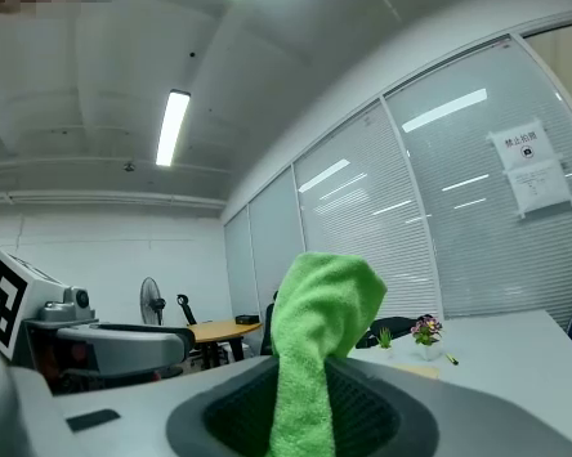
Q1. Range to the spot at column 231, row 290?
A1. 11.2 ft

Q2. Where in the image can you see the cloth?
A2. column 312, row 375

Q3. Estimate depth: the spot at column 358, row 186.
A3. 4.7 ft

